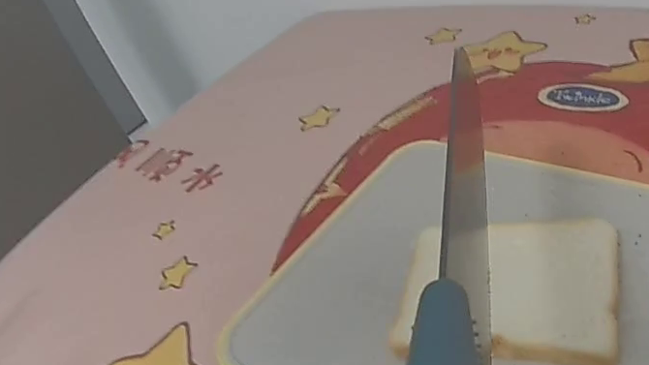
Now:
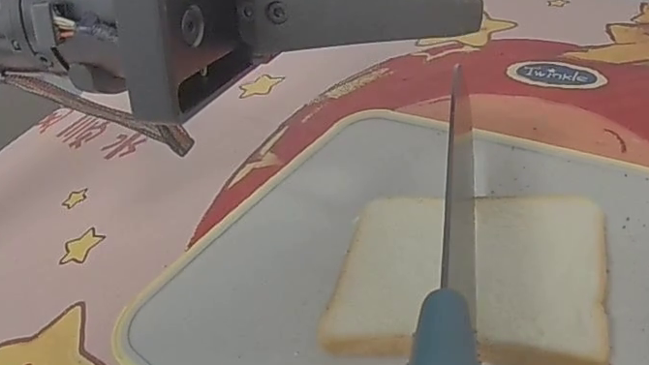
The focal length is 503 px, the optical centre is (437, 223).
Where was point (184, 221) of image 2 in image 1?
[266, 248]
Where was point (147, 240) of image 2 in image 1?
[236, 266]
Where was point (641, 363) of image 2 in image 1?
[644, 359]
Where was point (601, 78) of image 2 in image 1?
[622, 99]
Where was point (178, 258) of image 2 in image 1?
[265, 282]
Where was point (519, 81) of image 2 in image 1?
[548, 106]
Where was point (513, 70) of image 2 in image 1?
[544, 94]
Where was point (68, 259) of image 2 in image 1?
[167, 285]
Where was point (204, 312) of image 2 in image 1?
[293, 326]
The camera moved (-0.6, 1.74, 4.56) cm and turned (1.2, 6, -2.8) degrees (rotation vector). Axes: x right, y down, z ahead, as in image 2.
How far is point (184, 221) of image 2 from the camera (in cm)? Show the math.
Match in image 1: (266, 248)
Lens distortion: too large to triangulate
Depth by eye ≈ 25.8 cm
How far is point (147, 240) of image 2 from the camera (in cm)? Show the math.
Match in image 1: (236, 266)
Lens distortion: too large to triangulate
Depth by eye ≈ 25.0 cm
